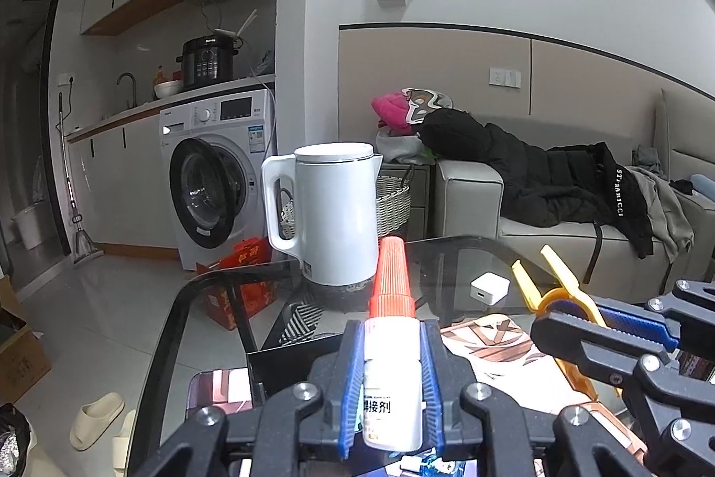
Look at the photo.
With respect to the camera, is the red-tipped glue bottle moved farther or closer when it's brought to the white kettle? farther
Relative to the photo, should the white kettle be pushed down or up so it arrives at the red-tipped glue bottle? down
